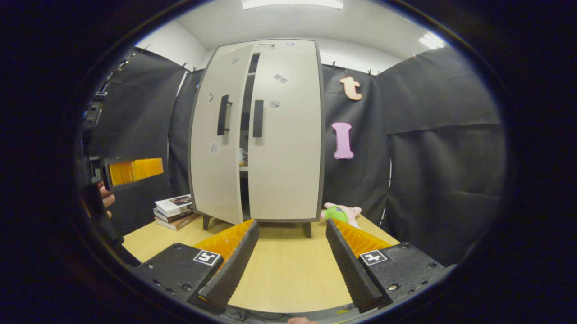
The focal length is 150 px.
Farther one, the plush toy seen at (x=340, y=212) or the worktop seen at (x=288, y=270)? That's the plush toy.
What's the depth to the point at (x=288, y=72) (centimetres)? Its depth is about 43.5 cm.
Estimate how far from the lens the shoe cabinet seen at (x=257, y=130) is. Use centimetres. I'd say 43.7 cm.
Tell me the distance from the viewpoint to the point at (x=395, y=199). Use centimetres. About 92.0 cm from the camera.
